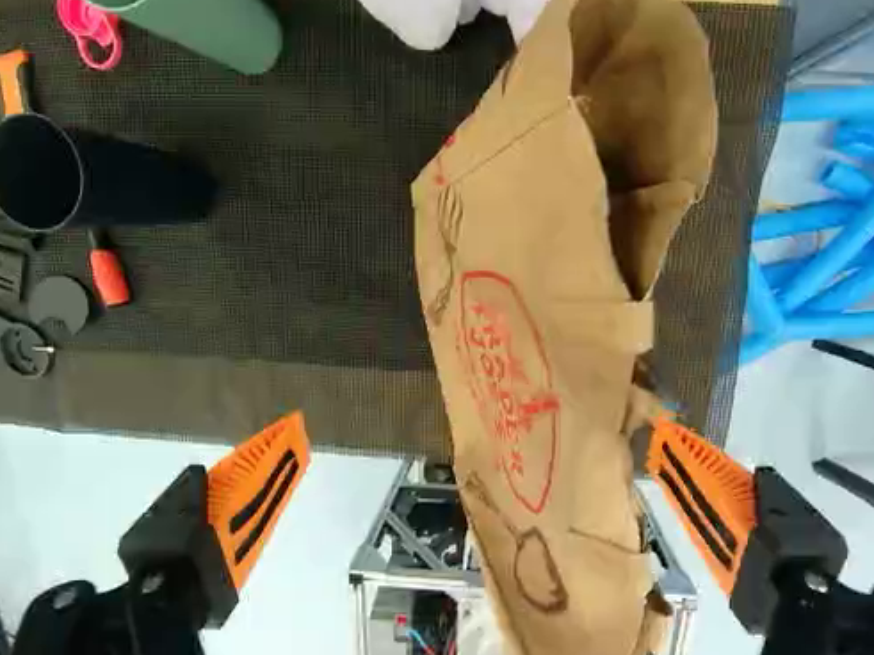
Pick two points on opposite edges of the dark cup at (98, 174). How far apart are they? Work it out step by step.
Real span ≈ 7.5 cm
Edge pixels: (84, 225), (109, 138)
Apparent span = √((109 - 84)² + (225 - 138)²) = 91 px
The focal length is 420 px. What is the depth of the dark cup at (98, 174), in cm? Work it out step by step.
Distance = focal length × real span / apparent span = 420 × 7.5 / 91 = 34.6 cm
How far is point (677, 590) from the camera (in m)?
0.646
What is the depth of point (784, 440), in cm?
116.0
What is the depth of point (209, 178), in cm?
46.3
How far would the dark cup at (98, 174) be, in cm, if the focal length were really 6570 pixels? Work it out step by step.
Distance = focal length × real span / apparent span = 6570 × 7.5 / 91 = 541.5 cm
